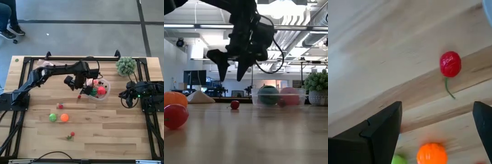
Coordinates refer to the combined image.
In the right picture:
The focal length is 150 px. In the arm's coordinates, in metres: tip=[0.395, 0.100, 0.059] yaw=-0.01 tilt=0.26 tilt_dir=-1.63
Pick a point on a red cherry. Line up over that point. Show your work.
Red cherry: pixel (450, 64)
Going straight down, the gripper lands at: (437, 65)
Offset right in the picture ≈ 0.012 m
Offset up in the picture ≈ 0.010 m
Picture right, in the arm's axes = (cos(yaw), sin(yaw)) = (cos(-0.01), sin(-0.01)) = (1.000, -0.010)
Picture up, in the arm's axes = (-sin(yaw), cos(yaw)) = (0.010, 1.000)
Move = offset right * picture right + offset up * picture up = 0.012 * (1.000, -0.010) + 0.010 * (0.010, 1.000) = (0.012, 0.010) m
Goal = tip + move = (0.395, 0.100) + (0.012, 0.010) = (0.407, 0.110) m
Length of the move = sqrt(0.012^2 + 0.010^2) = 0.016 m
Already lined up (within 0.02 m)? 0.016 < 0.02, so yes
